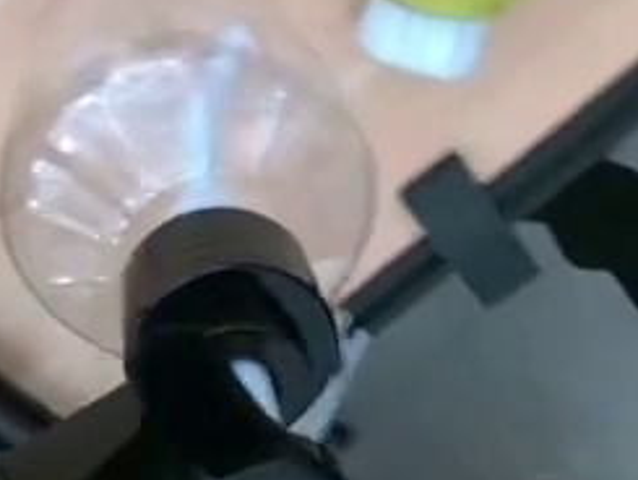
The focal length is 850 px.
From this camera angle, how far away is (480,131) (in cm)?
29.4

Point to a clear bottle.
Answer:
(188, 144)

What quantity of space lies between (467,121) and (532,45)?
0.03m

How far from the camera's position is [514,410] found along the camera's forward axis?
136.9cm

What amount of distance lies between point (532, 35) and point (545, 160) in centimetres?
4.5

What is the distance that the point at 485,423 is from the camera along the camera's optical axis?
137.6 centimetres

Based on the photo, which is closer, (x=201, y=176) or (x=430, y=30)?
(x=201, y=176)

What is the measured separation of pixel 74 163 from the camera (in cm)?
15.9

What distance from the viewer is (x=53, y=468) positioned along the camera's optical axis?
2.91 inches

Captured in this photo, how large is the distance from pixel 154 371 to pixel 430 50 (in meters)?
0.16

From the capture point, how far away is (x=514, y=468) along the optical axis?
1424 mm

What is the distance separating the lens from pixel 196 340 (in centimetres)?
11.2

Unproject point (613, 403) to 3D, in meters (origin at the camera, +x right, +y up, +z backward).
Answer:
(0.494, -0.274, -1.391)

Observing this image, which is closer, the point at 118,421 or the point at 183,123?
the point at 118,421

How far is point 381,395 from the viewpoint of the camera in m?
1.32

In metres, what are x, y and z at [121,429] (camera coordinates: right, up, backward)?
(-0.019, -0.018, -0.082)

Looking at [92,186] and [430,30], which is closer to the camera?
[92,186]

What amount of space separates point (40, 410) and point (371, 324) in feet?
0.42
